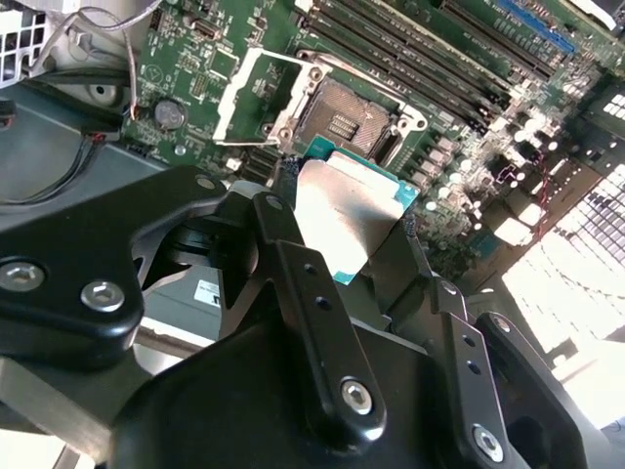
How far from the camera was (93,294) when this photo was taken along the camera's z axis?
0.204 ft

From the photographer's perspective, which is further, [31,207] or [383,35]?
[383,35]

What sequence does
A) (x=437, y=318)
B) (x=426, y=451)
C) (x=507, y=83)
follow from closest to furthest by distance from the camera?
(x=426, y=451)
(x=437, y=318)
(x=507, y=83)

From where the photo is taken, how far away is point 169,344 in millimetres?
188

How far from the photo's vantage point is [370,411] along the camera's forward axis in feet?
0.205

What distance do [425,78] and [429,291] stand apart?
18.6cm

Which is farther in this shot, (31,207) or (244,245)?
(31,207)

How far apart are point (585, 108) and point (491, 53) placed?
83 millimetres

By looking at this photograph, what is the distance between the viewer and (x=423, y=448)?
0.225ft

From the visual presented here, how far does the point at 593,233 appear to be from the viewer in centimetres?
34.1

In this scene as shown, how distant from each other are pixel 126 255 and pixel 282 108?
219 mm

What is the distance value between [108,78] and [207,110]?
0.244ft

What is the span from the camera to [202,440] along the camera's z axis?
0.174ft

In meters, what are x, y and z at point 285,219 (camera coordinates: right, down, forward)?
(-0.007, -0.004, 0.109)

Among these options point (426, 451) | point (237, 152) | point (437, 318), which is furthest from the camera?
point (237, 152)

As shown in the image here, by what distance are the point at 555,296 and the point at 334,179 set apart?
35.2cm

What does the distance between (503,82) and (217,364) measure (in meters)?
0.246

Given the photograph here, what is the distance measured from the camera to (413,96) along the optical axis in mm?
264

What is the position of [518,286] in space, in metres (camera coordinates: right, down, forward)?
(0.157, 0.041, 0.292)

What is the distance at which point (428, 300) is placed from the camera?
4.61 inches

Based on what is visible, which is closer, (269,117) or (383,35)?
(383,35)

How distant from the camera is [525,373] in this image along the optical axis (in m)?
0.100

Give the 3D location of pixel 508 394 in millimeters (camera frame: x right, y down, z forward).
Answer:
(52, 43, 102)
